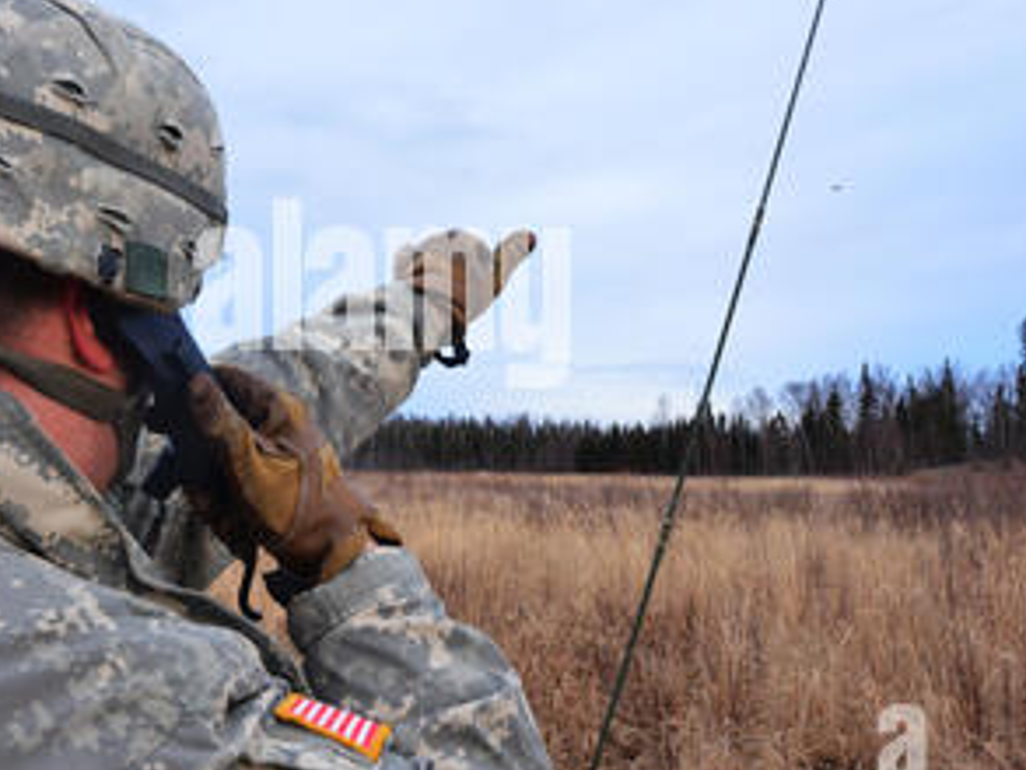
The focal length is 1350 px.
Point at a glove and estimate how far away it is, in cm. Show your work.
Pixel: (278, 477)
Endpoints: (197, 376), (348, 565)
Span in pixels = √((348 - 197)² + (565 - 376)²) = 242 px
Real span ≈ 15.8 cm
Distance from the camera = focal length · real span / span in pixels = 1350 · 15.8 / 242 = 88.1 cm
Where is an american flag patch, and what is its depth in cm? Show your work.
Pixel: (334, 722)
Endpoints: (278, 705), (383, 743)
Span in pixels = √((383 - 278)² + (743 - 705)²) = 112 px
Real span ≈ 6.0 cm
Distance from the camera = focal length · real span / span in pixels = 1350 · 6.0 / 112 = 72.3 cm
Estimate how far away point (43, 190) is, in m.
0.833
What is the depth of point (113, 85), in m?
0.860
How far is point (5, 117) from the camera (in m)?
0.826
